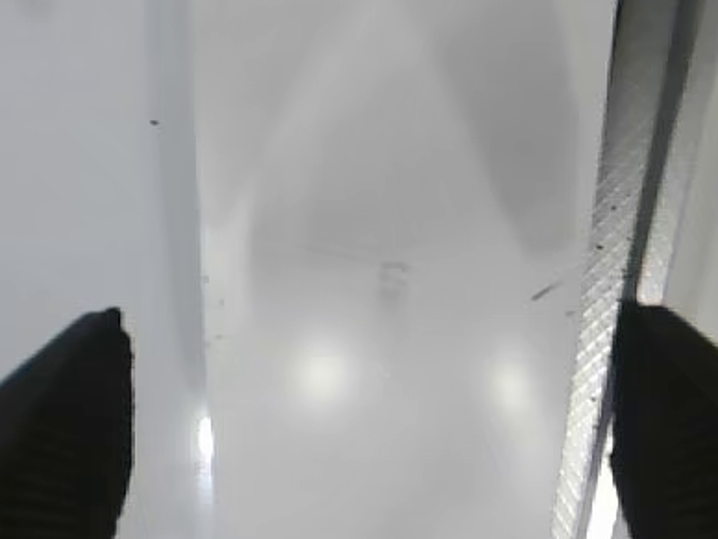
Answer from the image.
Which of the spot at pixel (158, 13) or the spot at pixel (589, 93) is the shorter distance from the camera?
spot at pixel (589, 93)
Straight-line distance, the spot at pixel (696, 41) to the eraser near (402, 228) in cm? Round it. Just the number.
6
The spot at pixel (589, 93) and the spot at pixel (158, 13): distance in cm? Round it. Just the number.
7
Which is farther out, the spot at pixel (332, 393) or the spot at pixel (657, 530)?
spot at pixel (332, 393)
